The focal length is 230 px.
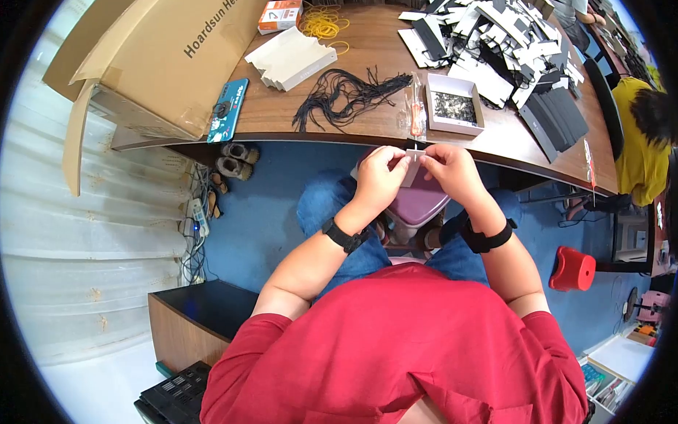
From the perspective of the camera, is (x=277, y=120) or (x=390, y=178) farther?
(x=277, y=120)

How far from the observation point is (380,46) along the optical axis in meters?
0.371

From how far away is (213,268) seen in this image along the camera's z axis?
1.199 m

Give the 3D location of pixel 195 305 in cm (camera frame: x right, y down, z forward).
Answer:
(-70.1, 46.4, 86.9)

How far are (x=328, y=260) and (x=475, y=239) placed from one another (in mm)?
248

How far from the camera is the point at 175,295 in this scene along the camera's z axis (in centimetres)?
79.3

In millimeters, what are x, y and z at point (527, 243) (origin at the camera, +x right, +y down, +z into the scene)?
(1083, 190, 950)

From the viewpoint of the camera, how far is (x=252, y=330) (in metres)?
0.234

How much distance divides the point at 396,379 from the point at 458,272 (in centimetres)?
39.3

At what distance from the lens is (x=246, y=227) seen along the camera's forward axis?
1.200 metres

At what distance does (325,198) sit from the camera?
49.4cm

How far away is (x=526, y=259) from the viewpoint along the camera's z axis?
256 millimetres

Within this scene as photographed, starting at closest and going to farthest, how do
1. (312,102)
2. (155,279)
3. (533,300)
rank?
(533,300) < (312,102) < (155,279)

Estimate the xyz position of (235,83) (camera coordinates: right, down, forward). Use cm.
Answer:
(-23.4, -28.7, 41.0)

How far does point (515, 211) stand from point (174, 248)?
6.241ft

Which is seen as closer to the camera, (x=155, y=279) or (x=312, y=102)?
(x=312, y=102)

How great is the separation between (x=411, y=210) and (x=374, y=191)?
31.0 centimetres

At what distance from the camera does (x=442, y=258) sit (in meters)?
0.522

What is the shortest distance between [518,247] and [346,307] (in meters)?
0.274

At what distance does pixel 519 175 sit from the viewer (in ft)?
2.918

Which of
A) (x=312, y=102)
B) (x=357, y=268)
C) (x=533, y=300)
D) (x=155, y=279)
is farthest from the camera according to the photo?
(x=155, y=279)

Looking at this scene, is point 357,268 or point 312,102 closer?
point 312,102

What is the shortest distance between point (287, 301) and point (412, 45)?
20.97 inches
